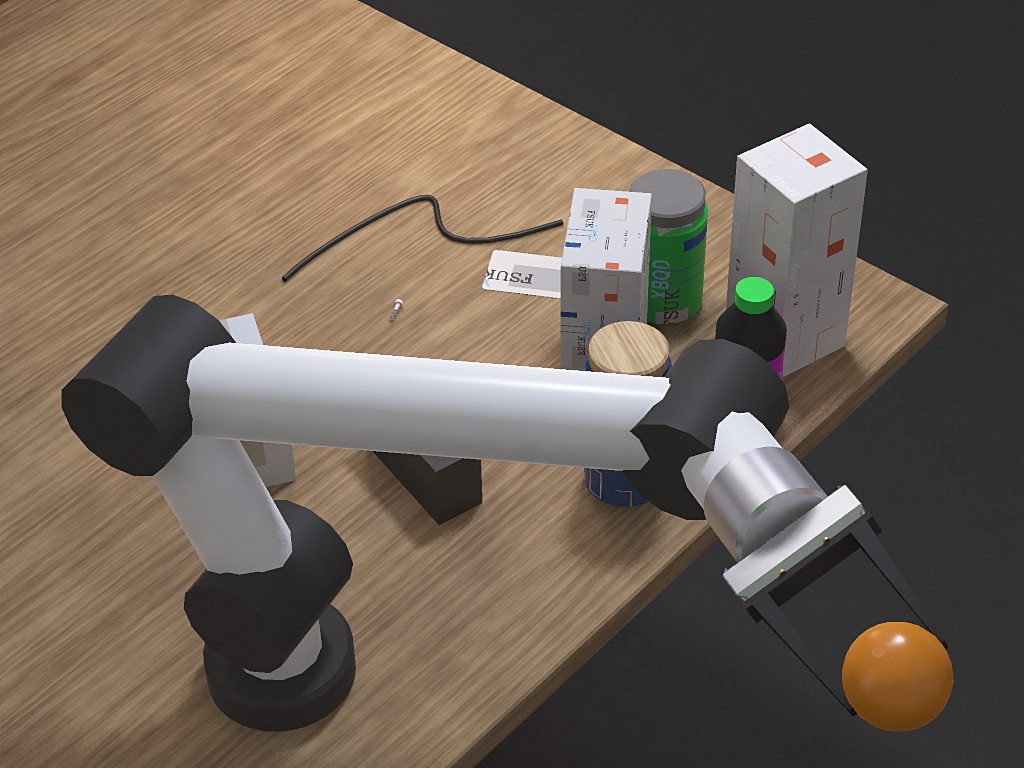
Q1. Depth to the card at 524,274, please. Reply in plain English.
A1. The card at 524,274 appears at a camera distance of 1.93 m.

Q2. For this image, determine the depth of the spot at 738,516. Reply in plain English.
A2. The spot at 738,516 lies at roughly 1.35 m from the camera.

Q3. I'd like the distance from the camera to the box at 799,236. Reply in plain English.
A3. From the lens, the box at 799,236 is about 1.72 m away.

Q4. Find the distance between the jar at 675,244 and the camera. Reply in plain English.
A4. The jar at 675,244 is at a depth of 1.81 m.

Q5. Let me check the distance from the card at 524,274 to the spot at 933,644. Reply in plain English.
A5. Straight-line distance, the card at 524,274 to the spot at 933,644: 0.77 m.

